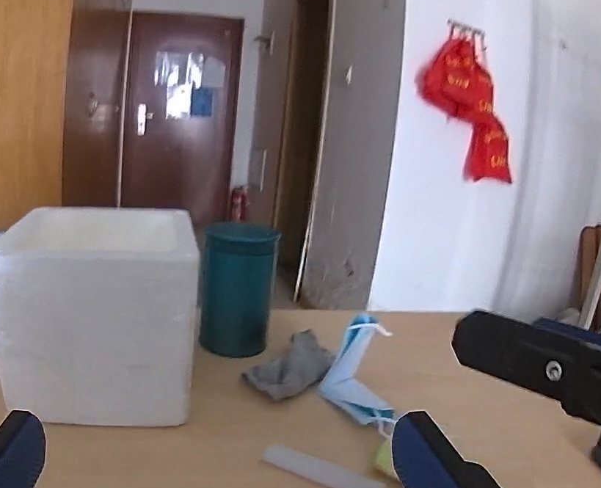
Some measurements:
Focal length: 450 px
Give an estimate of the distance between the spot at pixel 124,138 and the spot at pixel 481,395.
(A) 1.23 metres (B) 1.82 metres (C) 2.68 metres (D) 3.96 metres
(D)
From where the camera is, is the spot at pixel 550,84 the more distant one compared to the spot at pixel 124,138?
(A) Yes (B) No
(B)
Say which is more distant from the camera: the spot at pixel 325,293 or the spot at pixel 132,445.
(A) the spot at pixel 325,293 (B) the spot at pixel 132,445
(A)
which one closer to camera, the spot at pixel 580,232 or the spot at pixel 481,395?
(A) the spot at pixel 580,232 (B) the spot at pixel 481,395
(B)
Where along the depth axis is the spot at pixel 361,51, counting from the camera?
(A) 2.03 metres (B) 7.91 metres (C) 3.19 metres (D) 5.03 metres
(A)
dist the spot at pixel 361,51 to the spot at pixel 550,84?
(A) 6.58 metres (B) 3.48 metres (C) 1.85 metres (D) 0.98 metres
(D)
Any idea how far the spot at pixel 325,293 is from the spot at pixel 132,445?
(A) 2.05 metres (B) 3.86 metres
(A)
